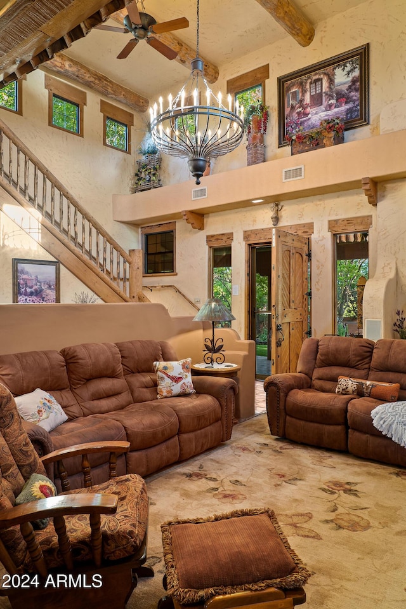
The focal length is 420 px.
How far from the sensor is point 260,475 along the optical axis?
128 inches

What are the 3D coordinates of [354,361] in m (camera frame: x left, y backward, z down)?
(-1.52, -4.23, 0.57)

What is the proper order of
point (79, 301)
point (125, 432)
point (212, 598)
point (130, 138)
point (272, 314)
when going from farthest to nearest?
point (130, 138), point (79, 301), point (272, 314), point (125, 432), point (212, 598)

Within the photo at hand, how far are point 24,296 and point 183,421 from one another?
4.19m

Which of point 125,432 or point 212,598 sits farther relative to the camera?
point 125,432

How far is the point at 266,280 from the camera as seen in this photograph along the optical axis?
7.70m

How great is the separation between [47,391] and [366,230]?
4.99 metres

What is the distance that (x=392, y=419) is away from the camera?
3.34m

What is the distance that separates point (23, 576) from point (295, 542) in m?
1.44

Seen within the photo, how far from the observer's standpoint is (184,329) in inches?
207

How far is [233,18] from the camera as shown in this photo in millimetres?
6840

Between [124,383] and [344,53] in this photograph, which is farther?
[344,53]

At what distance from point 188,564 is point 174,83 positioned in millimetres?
9153

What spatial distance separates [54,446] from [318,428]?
7.59 feet

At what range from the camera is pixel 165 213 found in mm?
7977

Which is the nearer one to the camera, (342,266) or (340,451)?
(340,451)

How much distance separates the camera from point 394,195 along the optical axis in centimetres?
576

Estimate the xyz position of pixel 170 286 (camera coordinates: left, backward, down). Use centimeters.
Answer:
(67, -855, -36)

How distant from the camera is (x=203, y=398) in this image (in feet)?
12.6

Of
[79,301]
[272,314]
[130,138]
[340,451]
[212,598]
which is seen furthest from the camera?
[130,138]

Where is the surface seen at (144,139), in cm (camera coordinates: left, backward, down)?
(128, -928, -364)

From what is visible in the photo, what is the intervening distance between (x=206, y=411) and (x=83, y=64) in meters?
7.41

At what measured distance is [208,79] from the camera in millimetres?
8133
